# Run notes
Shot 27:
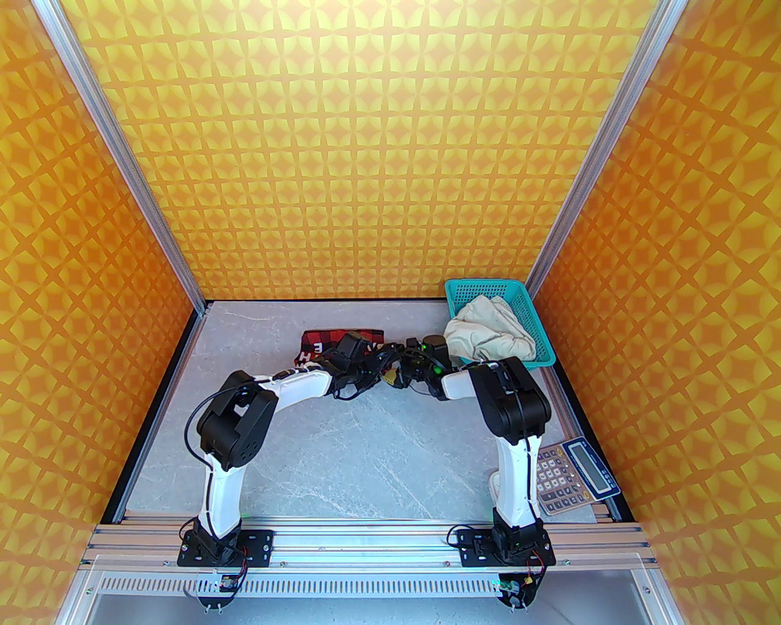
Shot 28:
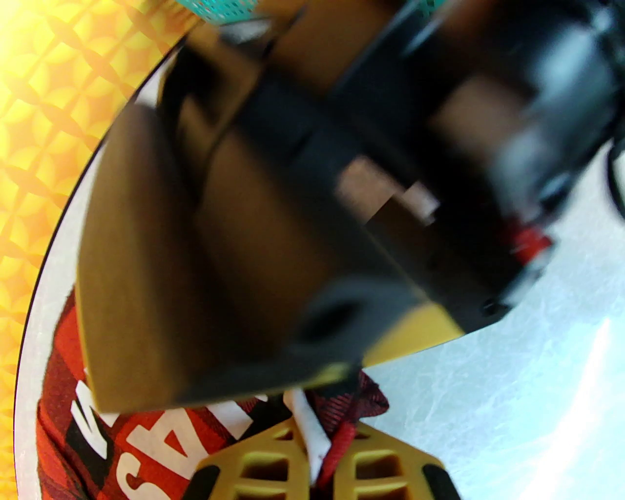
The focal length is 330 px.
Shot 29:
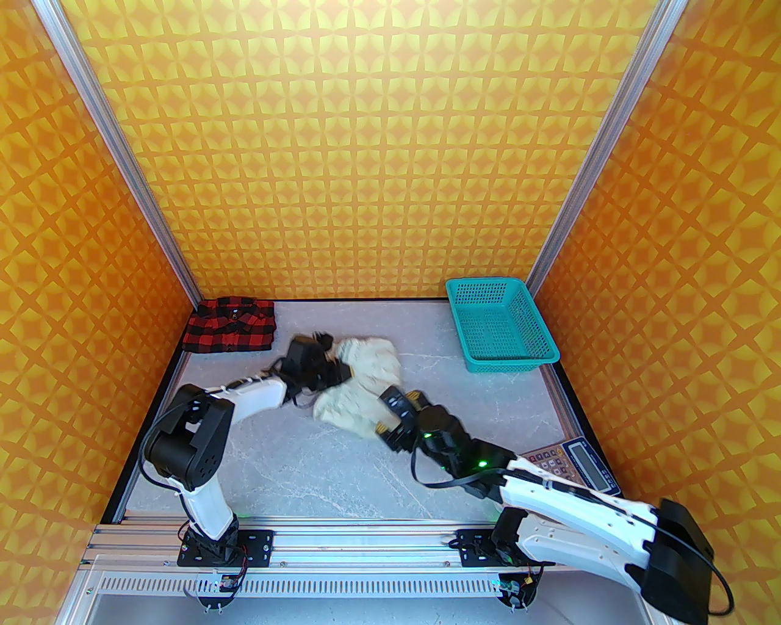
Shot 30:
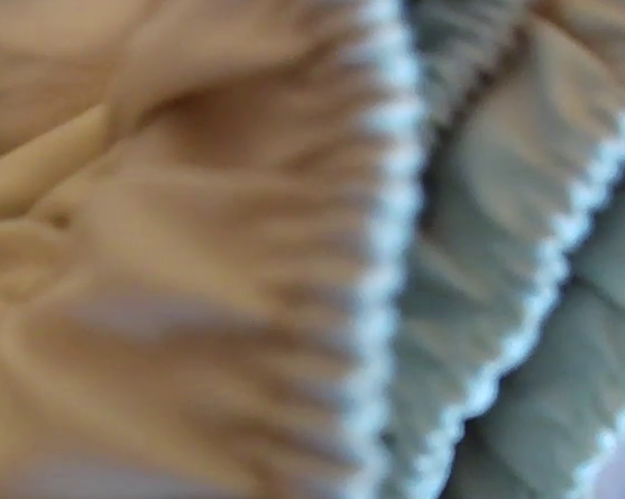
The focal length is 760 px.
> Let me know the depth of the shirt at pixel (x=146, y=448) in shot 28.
about 6.3 inches
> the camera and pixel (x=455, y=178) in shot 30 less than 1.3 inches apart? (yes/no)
no
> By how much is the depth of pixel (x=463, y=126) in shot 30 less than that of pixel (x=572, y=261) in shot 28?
2.4 inches
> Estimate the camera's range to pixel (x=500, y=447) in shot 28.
about 4.4 inches
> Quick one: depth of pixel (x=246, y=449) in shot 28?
about 2.6 inches
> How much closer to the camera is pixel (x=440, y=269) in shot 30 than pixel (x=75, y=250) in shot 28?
6.9 inches
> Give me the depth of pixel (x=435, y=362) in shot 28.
about 5.3 inches
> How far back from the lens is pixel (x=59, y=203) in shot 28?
about 10.9 inches
